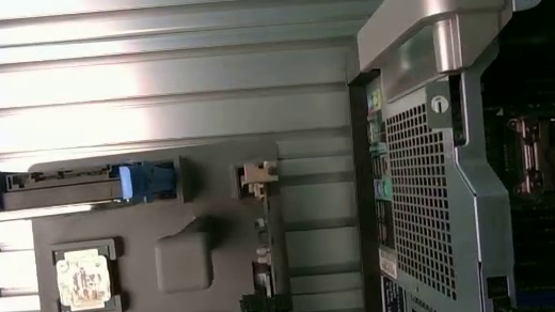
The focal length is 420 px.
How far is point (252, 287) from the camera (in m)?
0.35
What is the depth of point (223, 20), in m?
0.37
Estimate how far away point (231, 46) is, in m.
0.37
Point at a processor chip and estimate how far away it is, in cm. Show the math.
Position in the image: (84, 289)
Edge pixels: (80, 250), (86, 309)
Size in pixels = √((86 - 80)² + (309 - 250)²) = 59 px
True size ≈ 4.9 cm
Distance = focal length × true size / size in pixels = 420 × 4.9 / 59 = 34.9 cm
